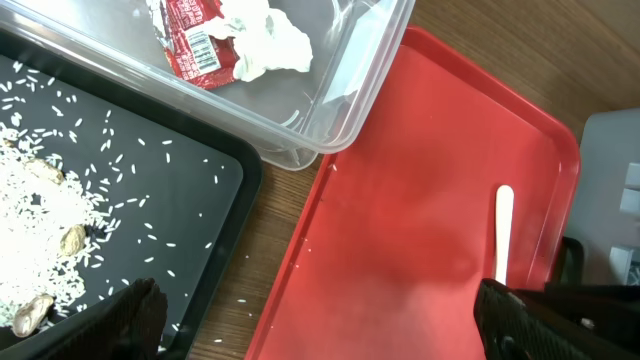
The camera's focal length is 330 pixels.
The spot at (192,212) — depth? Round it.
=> Approximately 25 cm
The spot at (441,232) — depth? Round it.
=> Approximately 33 cm
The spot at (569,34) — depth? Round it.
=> Approximately 40 cm
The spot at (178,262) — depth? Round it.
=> Approximately 25 cm
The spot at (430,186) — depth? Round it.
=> Approximately 33 cm
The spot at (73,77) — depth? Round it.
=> Approximately 22 cm
